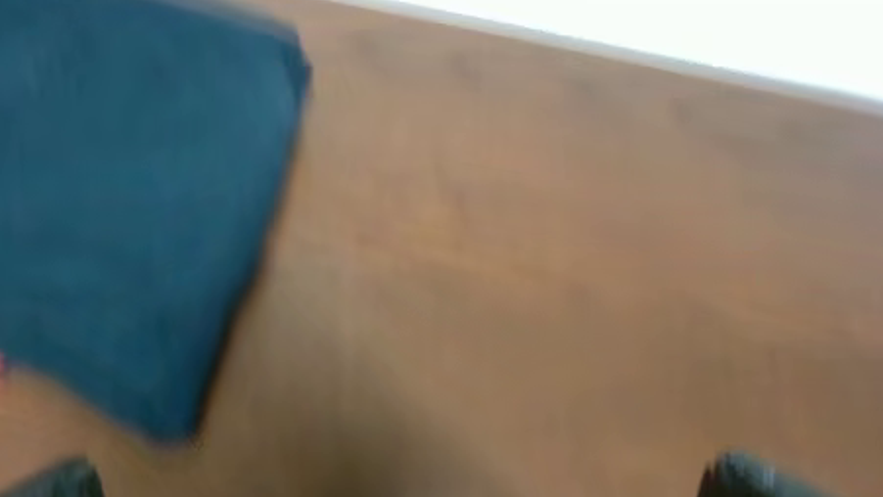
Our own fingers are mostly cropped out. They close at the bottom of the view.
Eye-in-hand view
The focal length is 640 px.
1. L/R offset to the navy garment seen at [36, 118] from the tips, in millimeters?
Left: 173 millimeters.
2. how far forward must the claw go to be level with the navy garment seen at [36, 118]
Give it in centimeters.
22.6 centimeters.
